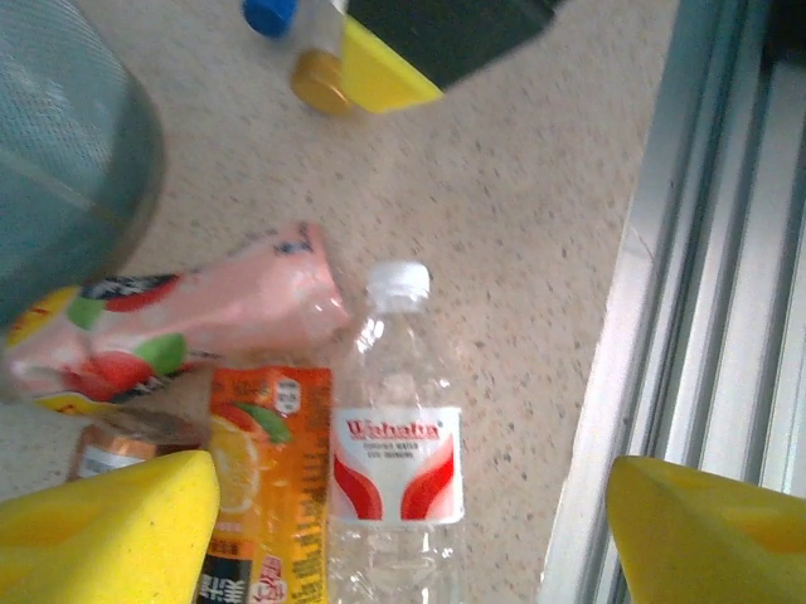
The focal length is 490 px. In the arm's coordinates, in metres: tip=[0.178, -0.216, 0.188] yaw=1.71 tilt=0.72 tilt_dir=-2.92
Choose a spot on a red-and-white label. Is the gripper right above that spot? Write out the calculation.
Red-and-white label: at (396, 475)
Going straight down, the gripper lands at: (430, 449)
Error right in the image: about -0.015 m
Error up in the image: about -0.010 m
Image right, in the arm's axes = (cos(yaw), sin(yaw)) = (cos(1.71), sin(1.71)) = (-0.139, 0.990)
Image up, in the arm's axes = (-sin(yaw), cos(yaw)) = (-0.990, -0.139)
Move = error right * image right + error up * image up = -0.015 * (-0.139, 0.990) + (-0.010) * (-0.990, -0.139) = (0.012, -0.013) m
New position = tip + move = (0.178, -0.216) + (0.012, -0.013) = (0.190, -0.229) m
Length of the move = sqrt(0.012^2 + (-0.013)^2) = 0.018 m
Lined up (within 0.02 m)? 0.018 < 0.02, so yes
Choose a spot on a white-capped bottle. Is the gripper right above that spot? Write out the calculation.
White-capped bottle: at (416, 452)
Going straight down, the gripper lands at: (430, 449)
Error right in the image: about -0.006 m
Error up in the image: about -0.001 m
Image right, in the arm's axes = (cos(yaw), sin(yaw)) = (cos(1.71), sin(1.71)) = (-0.139, 0.990)
Image up, in the arm's axes = (-sin(yaw), cos(yaw)) = (-0.990, -0.139)
Move = error right * image right + error up * image up = -0.006 * (-0.139, 0.990) + (-0.001) * (-0.990, -0.139) = (0.002, -0.006) m
New position = tip + move = (0.178, -0.216) + (0.002, -0.006) = (0.180, -0.222) m
Length of the move = sqrt(0.002^2 + (-0.006)^2) = 0.006 m
Lined up (within 0.02 m)? 0.006 < 0.02, so yes
